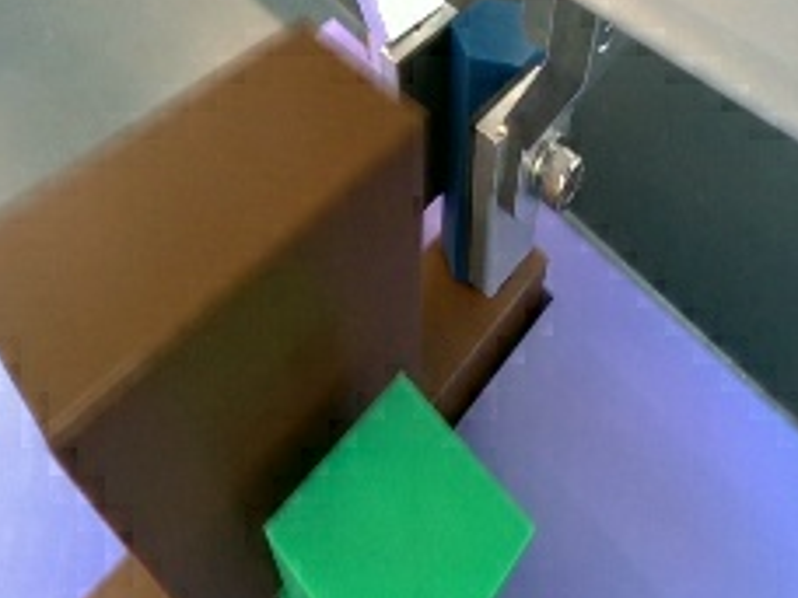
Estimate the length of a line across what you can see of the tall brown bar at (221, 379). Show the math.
True size ≈ 5.4 cm
Edges: (72, 471), (418, 258)
Size in the image = √((418 − 72)² + (471 − 258)²) = 406 px
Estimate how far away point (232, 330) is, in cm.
6.7
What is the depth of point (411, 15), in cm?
12.8
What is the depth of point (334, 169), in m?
0.074
